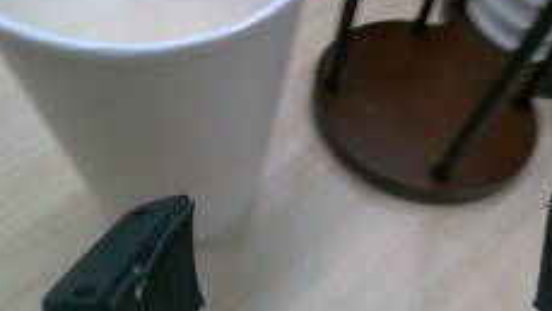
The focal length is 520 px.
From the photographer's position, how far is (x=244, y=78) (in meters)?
0.124

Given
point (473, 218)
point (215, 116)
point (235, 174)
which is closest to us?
point (215, 116)

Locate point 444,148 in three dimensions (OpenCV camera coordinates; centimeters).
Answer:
(7.3, -0.3, 22.0)

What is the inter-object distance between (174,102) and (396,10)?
8.14 inches

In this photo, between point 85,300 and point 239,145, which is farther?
point 239,145

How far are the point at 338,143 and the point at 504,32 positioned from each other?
11.3 centimetres

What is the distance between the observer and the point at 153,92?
0.116m

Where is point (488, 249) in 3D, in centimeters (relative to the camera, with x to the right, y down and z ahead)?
(8.6, 3.8, 20.3)

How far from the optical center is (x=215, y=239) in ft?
0.649

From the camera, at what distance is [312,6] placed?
0.948 ft

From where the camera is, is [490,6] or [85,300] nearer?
[85,300]

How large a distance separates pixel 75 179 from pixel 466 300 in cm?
15.8

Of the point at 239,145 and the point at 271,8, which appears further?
the point at 239,145

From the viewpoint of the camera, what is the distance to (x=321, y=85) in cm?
23.7

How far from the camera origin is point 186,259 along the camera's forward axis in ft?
0.318

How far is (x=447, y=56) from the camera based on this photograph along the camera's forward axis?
25.6 centimetres

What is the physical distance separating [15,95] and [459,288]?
7.92 inches

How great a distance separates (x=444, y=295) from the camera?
190 millimetres

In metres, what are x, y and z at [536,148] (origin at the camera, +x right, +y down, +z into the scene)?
(0.117, -0.003, 0.225)

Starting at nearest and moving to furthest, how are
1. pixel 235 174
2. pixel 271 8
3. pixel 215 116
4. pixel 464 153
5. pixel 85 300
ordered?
pixel 85 300 → pixel 271 8 → pixel 215 116 → pixel 235 174 → pixel 464 153

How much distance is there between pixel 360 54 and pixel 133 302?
201 millimetres

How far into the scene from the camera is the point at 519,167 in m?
0.218

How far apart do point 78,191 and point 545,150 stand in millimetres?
208
